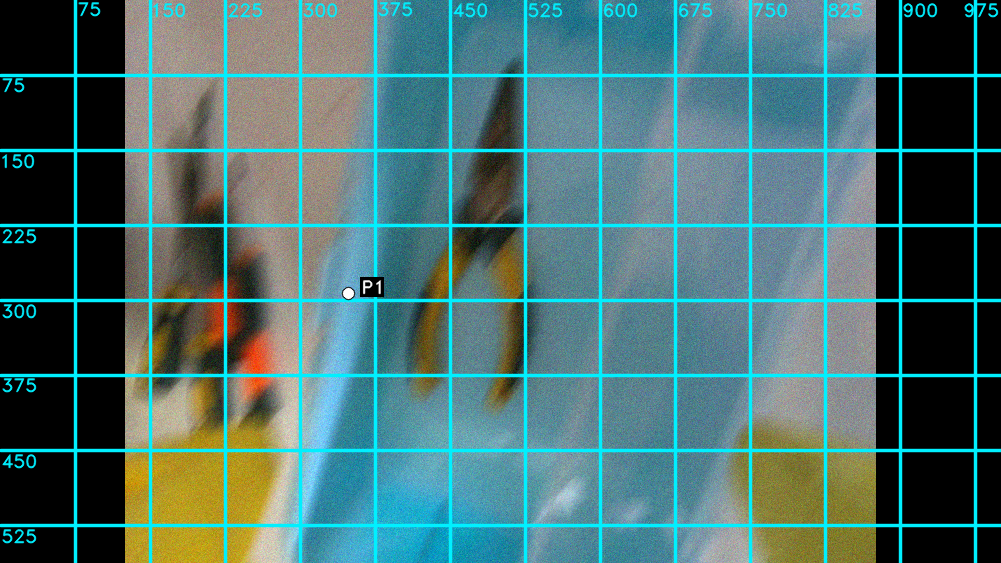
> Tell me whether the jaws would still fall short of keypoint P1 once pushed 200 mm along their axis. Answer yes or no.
No.
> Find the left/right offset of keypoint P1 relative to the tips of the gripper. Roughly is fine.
60 mm left.
